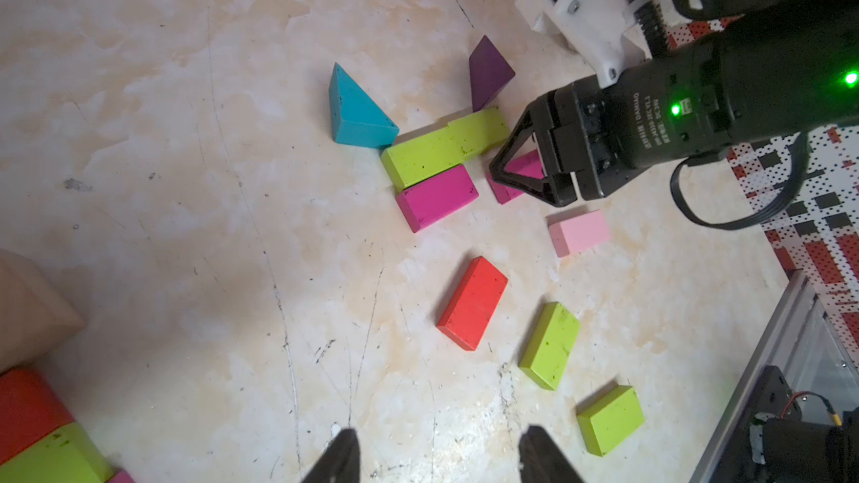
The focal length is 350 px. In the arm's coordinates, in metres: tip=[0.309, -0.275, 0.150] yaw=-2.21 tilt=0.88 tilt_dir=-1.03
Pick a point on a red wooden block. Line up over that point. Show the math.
Red wooden block: at (463, 322)
Spot straight below the gripper: (348, 408)
Error right in the picture ≈ 0.074 m
Error up in the picture ≈ 0.051 m
Picture right, in the arm's axes = (cos(yaw), sin(yaw)) = (cos(-2.21), sin(-2.21)) = (-0.597, -0.803)
Picture up, in the arm's axes = (-sin(yaw), cos(yaw)) = (0.803, -0.597)
Move = error right × picture right + error up × picture up = 0.074 × (-0.597, -0.803) + 0.051 × (0.803, -0.597) = (-0.003, -0.090) m
New position = tip + move = (0.309, -0.275) + (-0.003, -0.090) = (0.306, -0.365) m
Length of the move = √((-0.003)² + (-0.090)²) = 0.090 m
Lined up to begin with (within 0.02 m)? 0.090 ≥ 0.02, so no
